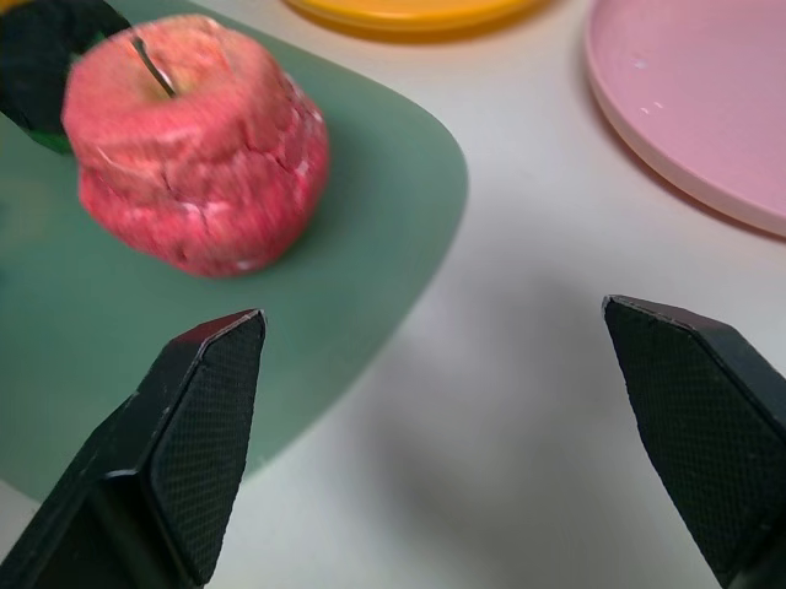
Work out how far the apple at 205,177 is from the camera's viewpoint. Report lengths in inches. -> Approximately 5.0 inches.
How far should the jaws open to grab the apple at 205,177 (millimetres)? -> Approximately 79 millimetres.
